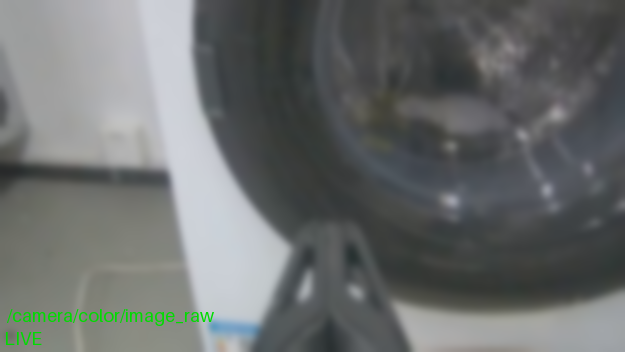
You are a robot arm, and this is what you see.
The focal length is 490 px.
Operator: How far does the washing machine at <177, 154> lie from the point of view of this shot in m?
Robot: 0.501
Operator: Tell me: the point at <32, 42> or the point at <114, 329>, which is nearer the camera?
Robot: point at <114, 329>
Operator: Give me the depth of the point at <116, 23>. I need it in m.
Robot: 1.038
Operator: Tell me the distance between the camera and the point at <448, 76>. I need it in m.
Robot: 0.463
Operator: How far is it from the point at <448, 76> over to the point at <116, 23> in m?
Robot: 0.810
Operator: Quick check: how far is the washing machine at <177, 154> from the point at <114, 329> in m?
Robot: 0.453
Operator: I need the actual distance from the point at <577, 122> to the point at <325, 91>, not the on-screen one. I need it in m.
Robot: 0.242
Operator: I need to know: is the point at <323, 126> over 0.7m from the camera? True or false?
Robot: false
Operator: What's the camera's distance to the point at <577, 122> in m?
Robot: 0.458
